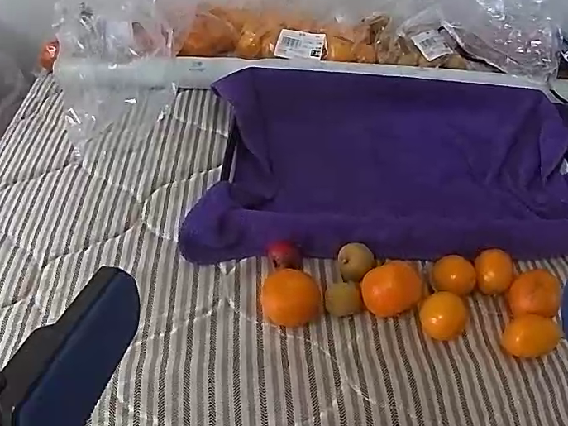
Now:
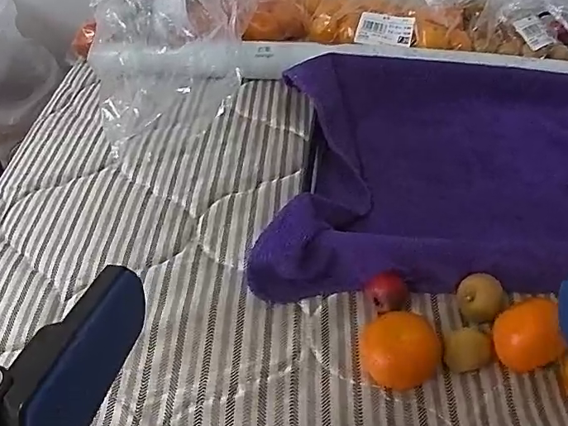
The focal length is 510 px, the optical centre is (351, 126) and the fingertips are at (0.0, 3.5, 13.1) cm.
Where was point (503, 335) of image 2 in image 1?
[368, 288]
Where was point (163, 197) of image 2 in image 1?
[116, 186]
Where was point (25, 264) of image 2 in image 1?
[8, 242]
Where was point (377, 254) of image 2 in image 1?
[278, 227]
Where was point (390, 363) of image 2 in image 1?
[280, 305]
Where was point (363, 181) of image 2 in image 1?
[271, 171]
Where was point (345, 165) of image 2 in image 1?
[256, 158]
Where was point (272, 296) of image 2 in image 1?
[197, 259]
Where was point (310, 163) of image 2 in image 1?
[229, 157]
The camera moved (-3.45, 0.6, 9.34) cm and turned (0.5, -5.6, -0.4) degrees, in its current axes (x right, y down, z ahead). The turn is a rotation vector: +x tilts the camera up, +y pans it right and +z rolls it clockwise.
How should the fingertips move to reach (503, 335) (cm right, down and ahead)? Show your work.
In image 1: (368, 288)
Lens distortion: too large to triangulate
Depth ≈ 23.4 cm
Right of the camera ≈ 7.7 cm
Down from the camera ≈ 10.6 cm
Offset = (right, down, depth) - fingertips = (7.7, 10.6, 23.4) - (0.0, 3.5, 13.1) = (7.7, 7.1, 10.3) cm
Is that point where the fingertips would close? no
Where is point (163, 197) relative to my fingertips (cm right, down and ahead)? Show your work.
In image 1: (116, 186)
Lens distortion: too large to triangulate
Depth ≈ 34.0 cm
Right of the camera ≈ -13.3 cm
Down from the camera ≈ 5.0 cm
Offset = (right, down, depth) - fingertips = (-13.3, 5.0, 34.0) - (0.0, 3.5, 13.1) = (-13.3, 1.5, 20.9) cm
Is that point where the fingertips would close? no
